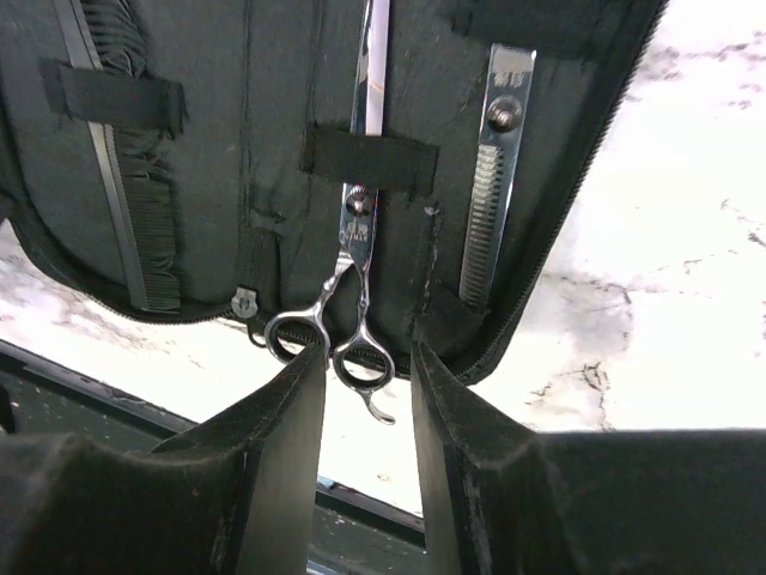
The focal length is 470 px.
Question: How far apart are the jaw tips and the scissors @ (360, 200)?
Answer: 4.9 cm

